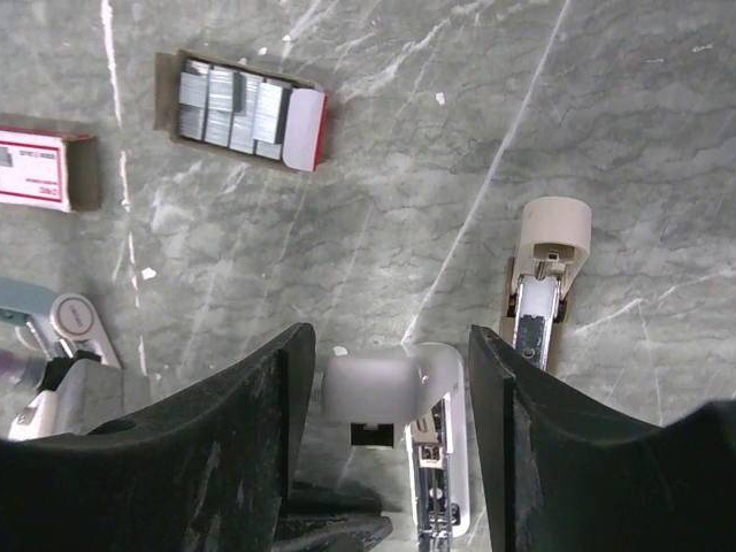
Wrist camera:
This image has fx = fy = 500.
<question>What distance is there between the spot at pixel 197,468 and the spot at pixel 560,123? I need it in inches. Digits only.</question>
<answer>7.5</answer>
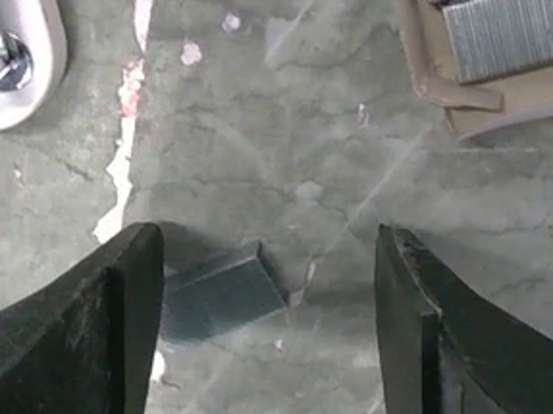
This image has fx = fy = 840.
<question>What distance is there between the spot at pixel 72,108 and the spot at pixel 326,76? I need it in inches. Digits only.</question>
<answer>1.8</answer>
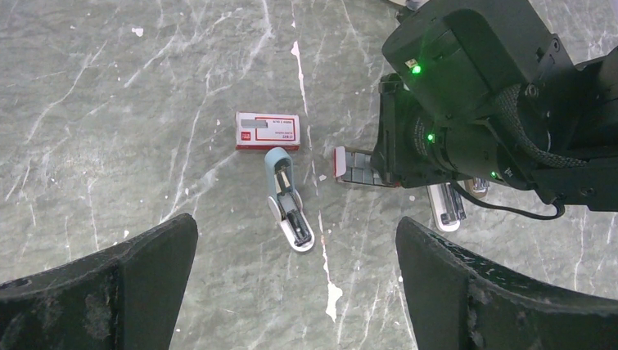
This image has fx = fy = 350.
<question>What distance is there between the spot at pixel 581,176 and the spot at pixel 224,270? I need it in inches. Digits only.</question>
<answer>11.5</answer>
